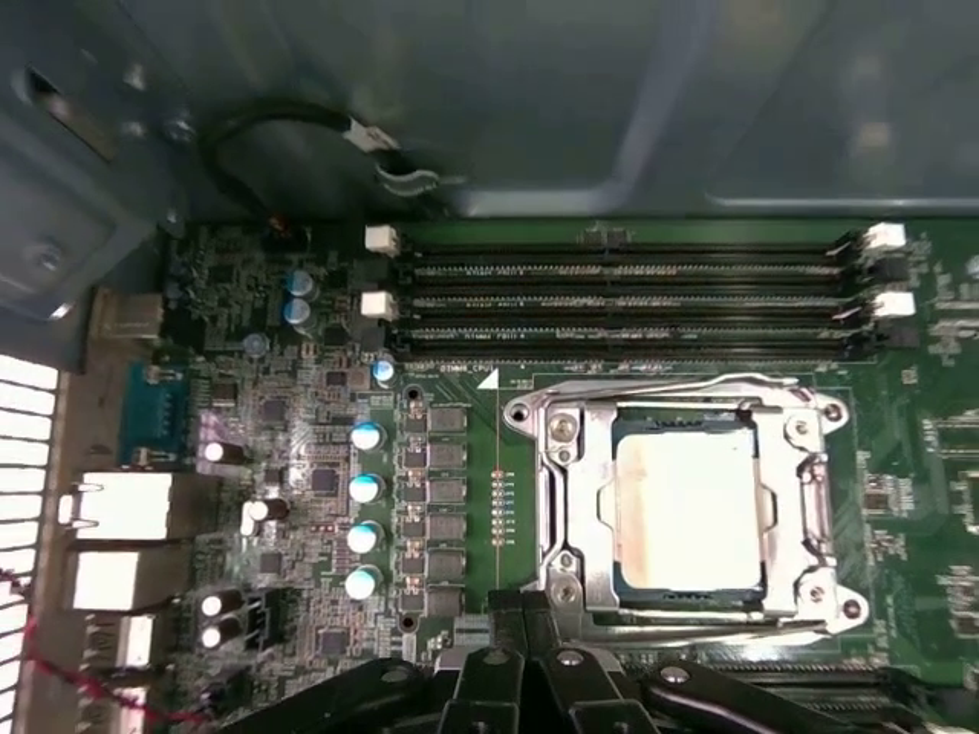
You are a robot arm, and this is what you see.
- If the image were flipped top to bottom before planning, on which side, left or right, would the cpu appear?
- Right
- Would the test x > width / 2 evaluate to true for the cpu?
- Yes
